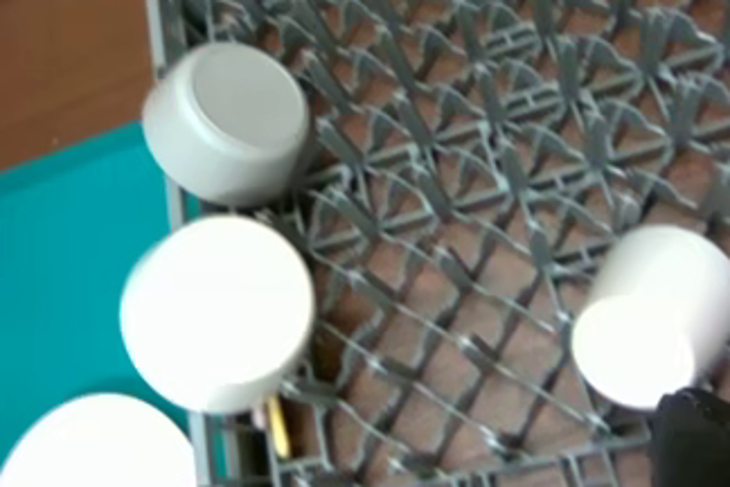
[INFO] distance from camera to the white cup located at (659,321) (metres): 0.338
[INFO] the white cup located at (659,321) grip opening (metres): 0.069
